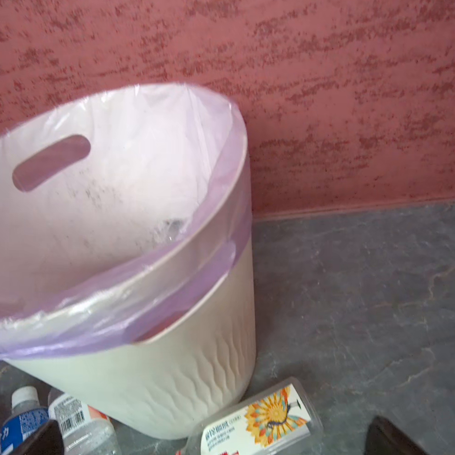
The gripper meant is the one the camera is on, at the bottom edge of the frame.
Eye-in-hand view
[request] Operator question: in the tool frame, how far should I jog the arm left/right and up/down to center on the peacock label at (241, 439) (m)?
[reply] right 0.034m / down 0.204m
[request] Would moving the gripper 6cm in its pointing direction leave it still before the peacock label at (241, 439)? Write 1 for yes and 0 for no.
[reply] 1
